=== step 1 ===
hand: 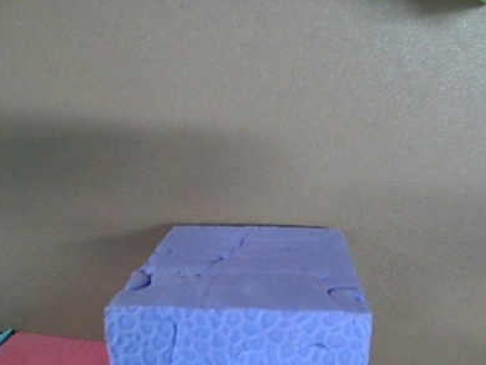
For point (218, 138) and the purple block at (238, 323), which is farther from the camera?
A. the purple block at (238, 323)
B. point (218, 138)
B

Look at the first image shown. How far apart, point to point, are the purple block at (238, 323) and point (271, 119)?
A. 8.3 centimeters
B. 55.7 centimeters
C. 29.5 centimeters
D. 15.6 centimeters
A

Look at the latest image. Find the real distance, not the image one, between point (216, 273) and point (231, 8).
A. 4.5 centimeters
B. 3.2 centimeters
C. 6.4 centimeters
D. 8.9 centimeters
D

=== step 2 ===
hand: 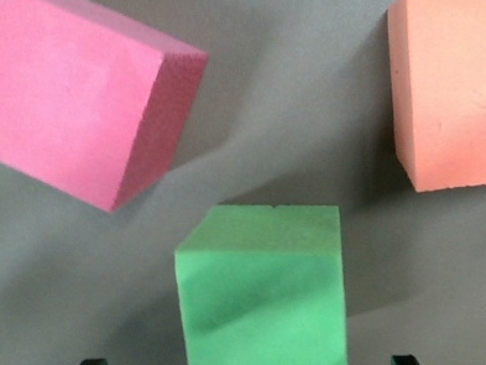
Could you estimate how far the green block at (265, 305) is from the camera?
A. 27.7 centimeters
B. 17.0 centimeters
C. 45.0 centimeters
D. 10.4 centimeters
B

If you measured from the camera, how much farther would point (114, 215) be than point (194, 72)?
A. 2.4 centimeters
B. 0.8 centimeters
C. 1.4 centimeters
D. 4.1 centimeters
D

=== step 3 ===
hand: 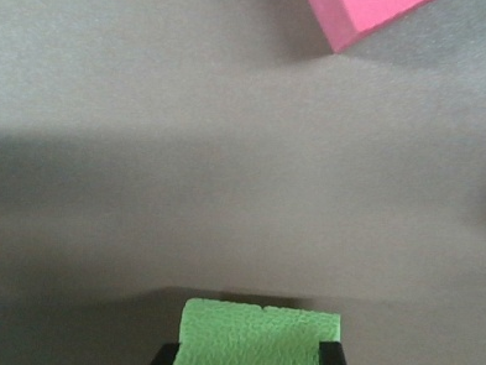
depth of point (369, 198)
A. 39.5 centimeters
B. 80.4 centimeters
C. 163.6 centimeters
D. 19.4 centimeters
D

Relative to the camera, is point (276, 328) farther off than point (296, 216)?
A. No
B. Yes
A

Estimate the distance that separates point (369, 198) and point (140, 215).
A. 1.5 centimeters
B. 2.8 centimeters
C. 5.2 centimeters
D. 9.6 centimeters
D

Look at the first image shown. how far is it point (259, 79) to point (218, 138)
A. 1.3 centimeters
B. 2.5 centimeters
B

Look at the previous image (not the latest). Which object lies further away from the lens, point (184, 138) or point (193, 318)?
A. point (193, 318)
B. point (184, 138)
B

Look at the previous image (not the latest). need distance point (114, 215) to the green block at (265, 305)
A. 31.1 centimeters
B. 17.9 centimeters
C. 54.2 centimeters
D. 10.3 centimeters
D

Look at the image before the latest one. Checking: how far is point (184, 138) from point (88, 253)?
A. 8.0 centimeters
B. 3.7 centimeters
A

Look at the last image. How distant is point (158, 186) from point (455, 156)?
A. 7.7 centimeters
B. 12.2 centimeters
B

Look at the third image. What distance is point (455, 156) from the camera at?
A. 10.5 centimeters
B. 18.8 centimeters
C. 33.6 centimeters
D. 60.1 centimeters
B

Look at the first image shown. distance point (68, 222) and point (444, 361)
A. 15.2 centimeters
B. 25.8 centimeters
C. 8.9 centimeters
A

